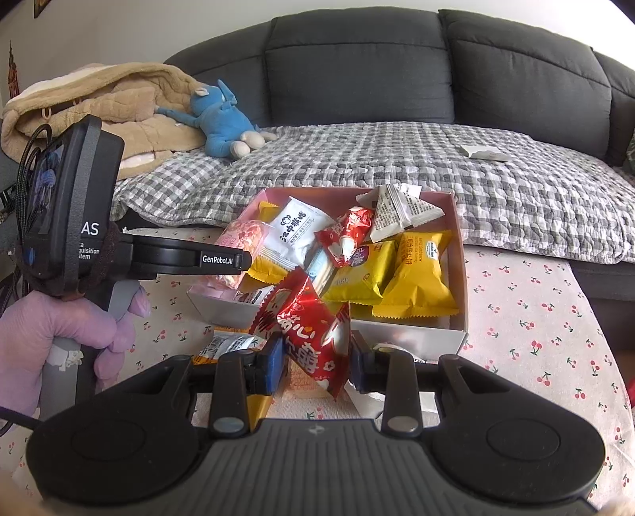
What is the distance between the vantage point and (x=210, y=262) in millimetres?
162

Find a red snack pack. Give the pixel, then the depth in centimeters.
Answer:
(306,330), 12.7 centimeters

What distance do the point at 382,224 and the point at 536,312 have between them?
195 millimetres

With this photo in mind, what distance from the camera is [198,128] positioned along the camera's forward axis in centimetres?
76.4

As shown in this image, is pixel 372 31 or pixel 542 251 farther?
pixel 372 31

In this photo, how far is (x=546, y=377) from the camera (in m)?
0.187

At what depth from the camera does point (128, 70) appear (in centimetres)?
63.9

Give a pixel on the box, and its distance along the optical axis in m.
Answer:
[417,337], 0.209 m

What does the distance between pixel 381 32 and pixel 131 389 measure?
38.98 inches

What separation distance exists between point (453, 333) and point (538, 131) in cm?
80.0

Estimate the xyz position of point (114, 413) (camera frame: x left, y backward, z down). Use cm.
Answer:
(4.7, -5.1, 3.4)

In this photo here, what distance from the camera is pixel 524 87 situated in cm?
55.2

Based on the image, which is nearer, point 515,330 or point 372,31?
point 515,330

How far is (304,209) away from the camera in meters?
0.326

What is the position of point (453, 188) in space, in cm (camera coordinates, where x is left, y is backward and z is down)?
(-18.6, -35.5, -10.8)

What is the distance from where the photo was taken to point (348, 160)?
18.33 inches

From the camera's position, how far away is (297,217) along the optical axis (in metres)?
0.317

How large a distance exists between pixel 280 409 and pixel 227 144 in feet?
2.123

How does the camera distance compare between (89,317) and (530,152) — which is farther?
(530,152)
